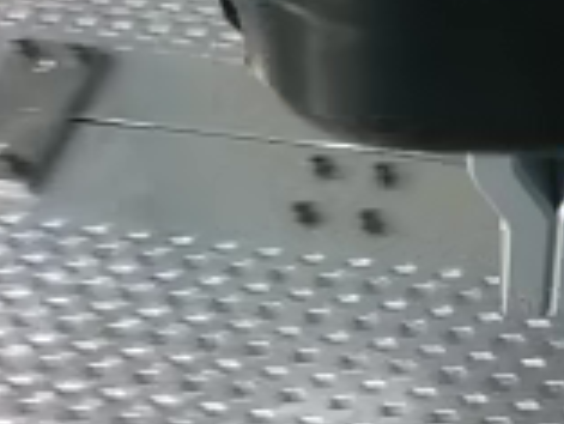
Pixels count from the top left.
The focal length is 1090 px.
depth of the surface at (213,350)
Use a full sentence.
The camera is separated from the surface at (213,350) by 45.1 cm.
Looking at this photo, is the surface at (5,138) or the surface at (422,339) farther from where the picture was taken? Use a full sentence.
In terms of distance to the camera, between the surface at (5,138) and the surface at (422,339) the larger belongs to the surface at (5,138).
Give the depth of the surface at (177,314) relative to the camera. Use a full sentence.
The distance between the lens and the surface at (177,314) is 46.6 cm.
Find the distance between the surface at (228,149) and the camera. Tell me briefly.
The camera depth at the surface at (228,149) is 53.0 cm.
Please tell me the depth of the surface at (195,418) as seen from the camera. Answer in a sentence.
The camera's distance to the surface at (195,418) comes out to 43.0 cm.
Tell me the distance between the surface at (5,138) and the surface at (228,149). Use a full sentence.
The distance separating the surface at (5,138) and the surface at (228,149) is roughly 10.6 cm.
